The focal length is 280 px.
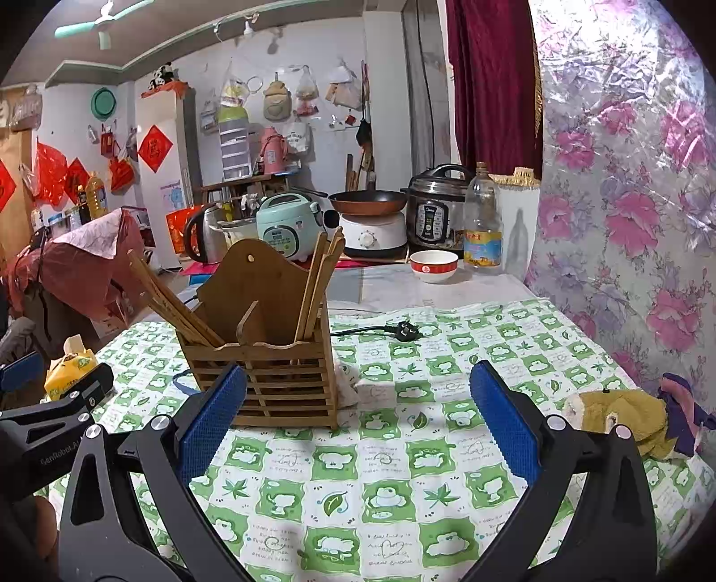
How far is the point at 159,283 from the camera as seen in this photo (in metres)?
0.196

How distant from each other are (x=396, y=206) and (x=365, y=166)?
5.106ft

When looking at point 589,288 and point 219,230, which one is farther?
point 219,230

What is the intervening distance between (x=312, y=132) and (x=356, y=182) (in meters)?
0.593

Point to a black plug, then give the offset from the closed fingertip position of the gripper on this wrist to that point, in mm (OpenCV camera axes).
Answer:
(405,330), offset (72, 31, 294)

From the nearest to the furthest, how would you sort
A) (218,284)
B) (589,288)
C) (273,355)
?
1. (273,355)
2. (218,284)
3. (589,288)

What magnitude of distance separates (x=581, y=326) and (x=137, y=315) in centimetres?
236.9

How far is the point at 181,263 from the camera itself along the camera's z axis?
5.743 ft

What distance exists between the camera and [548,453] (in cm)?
5.1

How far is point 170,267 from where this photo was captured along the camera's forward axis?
225.6 cm

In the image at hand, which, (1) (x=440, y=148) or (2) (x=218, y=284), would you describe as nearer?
(2) (x=218, y=284)

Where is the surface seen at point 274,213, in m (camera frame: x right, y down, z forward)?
(-0.256, -0.222, 0.792)

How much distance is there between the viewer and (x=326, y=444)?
0.811ft

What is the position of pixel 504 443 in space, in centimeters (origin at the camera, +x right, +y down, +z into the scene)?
(4.9, 5.3, 7.3)

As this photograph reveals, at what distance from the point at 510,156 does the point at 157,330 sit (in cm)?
102.3

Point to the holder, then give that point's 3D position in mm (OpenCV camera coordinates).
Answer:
[263, 367], at (-87, 74, 236)

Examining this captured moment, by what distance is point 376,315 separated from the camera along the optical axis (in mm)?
515

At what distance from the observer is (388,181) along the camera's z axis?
2.120 m

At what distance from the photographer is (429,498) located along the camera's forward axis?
177 mm

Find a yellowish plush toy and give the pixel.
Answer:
(627, 419)
